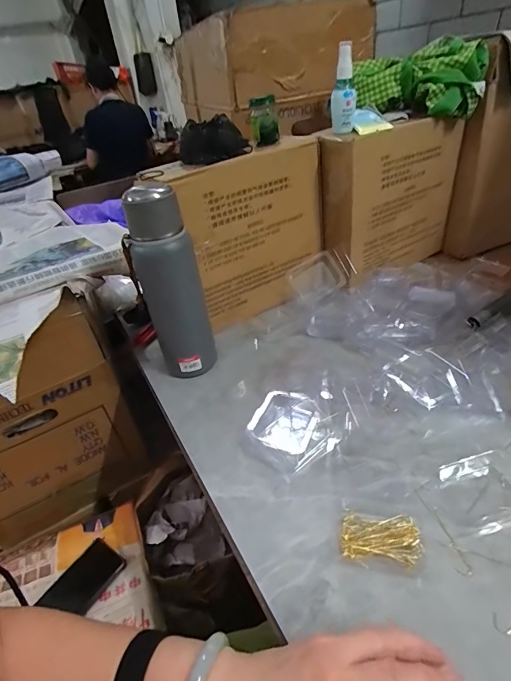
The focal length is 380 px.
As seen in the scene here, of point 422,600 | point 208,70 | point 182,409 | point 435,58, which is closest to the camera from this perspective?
point 422,600

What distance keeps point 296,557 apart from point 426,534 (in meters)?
0.12

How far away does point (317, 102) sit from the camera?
0.81 m

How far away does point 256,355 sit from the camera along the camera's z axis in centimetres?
62.4

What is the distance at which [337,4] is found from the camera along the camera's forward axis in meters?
0.73

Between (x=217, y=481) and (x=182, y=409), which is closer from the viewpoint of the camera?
(x=217, y=481)

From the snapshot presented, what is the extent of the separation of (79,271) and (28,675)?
0.48 metres

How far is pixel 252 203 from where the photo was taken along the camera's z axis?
0.62 meters

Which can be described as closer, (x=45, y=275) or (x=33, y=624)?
(x=33, y=624)

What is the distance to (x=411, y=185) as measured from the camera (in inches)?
27.75

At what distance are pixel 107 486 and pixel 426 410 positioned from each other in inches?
26.53

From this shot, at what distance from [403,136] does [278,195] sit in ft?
0.76

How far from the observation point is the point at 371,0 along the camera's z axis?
29.22 inches

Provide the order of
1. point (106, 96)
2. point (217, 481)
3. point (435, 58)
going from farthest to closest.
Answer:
point (106, 96) > point (435, 58) > point (217, 481)

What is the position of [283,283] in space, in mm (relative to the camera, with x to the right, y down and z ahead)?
(53, -107, 722)

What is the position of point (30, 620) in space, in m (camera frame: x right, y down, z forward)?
(-0.174, 0.217, 0.298)

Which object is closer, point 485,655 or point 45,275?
point 485,655

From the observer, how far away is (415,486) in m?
0.41

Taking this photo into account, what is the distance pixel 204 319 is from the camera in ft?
1.94

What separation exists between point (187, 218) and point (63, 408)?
40.3cm

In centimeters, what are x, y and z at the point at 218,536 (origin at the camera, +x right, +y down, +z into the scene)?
(-7.2, 38.0, 74.6)

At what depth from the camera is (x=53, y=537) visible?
698 millimetres

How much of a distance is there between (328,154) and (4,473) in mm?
788
